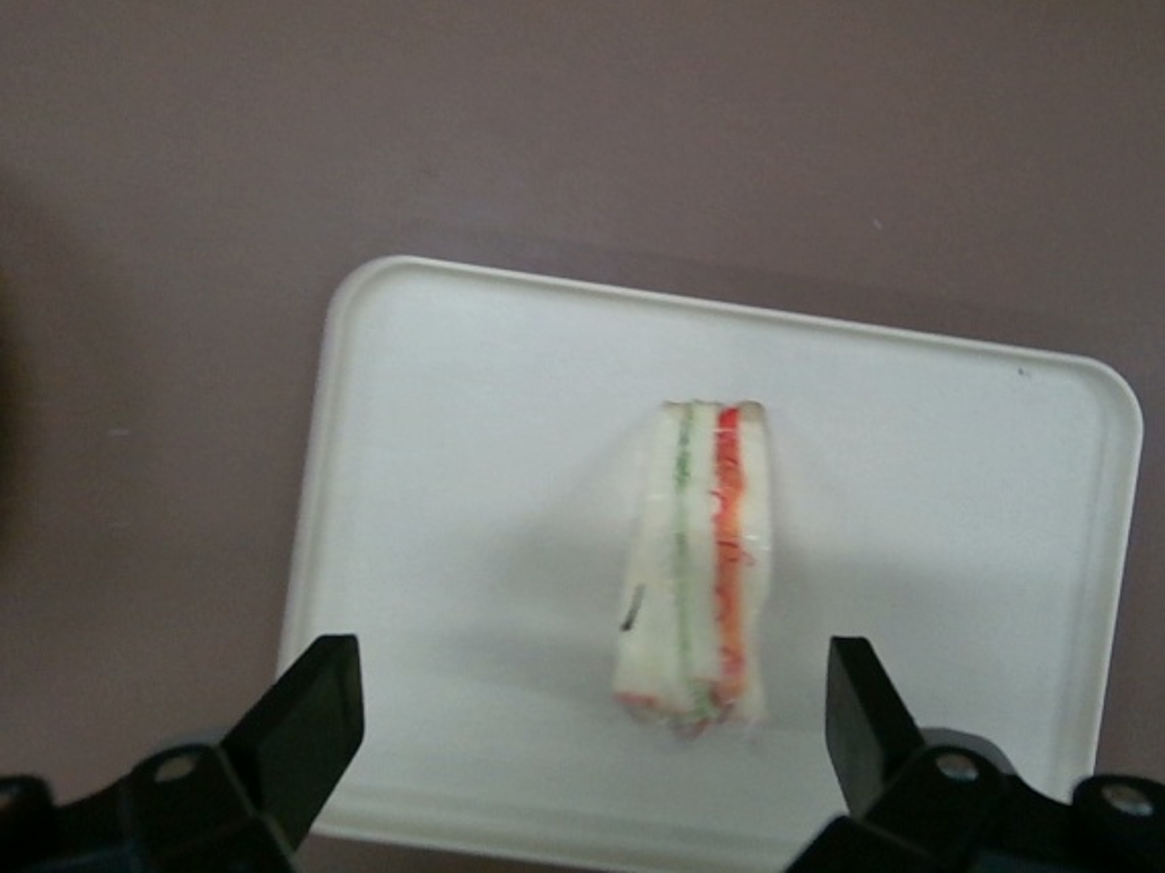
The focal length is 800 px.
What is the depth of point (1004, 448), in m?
0.377
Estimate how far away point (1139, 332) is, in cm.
38.0
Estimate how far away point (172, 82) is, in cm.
36.8
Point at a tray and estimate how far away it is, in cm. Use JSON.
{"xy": [955, 475], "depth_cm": 37.7}
